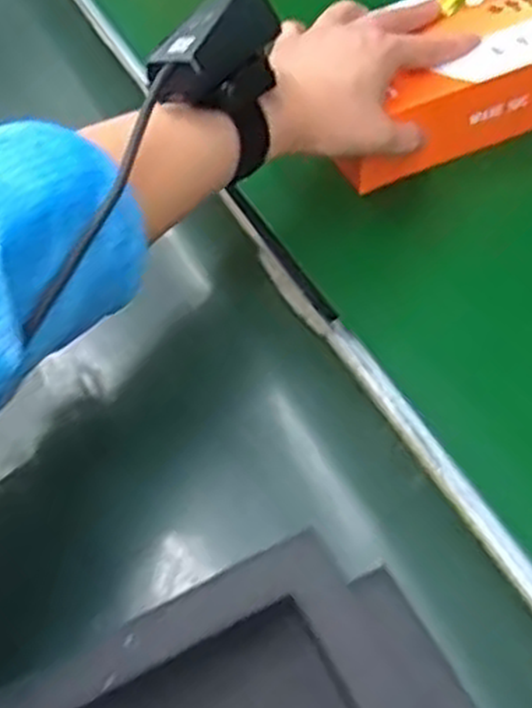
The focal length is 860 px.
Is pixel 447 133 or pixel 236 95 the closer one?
pixel 236 95

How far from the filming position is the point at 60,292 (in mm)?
343

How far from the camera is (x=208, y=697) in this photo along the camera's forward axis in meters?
0.319

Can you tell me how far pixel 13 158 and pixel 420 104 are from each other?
26.6cm

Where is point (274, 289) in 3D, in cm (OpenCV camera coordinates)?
(0.4, -3.6, 47.9)

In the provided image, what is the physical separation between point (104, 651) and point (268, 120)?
26.9cm

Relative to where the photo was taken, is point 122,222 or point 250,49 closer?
point 122,222

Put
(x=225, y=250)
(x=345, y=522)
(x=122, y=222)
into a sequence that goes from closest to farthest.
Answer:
1. (x=122, y=222)
2. (x=345, y=522)
3. (x=225, y=250)

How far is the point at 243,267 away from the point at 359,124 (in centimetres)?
10.1

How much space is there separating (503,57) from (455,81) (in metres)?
0.040

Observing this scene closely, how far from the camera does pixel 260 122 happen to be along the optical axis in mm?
425

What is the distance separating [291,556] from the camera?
0.326m

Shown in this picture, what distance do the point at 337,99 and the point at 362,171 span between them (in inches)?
3.10

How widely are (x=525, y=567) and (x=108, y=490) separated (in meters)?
0.208

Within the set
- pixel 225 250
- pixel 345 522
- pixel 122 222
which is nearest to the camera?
pixel 122 222

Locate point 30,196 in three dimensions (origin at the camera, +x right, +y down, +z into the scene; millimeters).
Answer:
(-91, -61, 321)

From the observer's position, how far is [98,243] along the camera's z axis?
1.154ft

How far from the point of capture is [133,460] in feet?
1.503

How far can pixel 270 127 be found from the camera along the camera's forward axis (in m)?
0.441

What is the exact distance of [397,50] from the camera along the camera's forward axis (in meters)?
0.481

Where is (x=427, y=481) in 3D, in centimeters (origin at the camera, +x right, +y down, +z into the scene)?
(7.4, 5.9, 41.0)

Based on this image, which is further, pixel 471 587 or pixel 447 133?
pixel 447 133

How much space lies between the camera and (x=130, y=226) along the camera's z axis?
14.45 inches
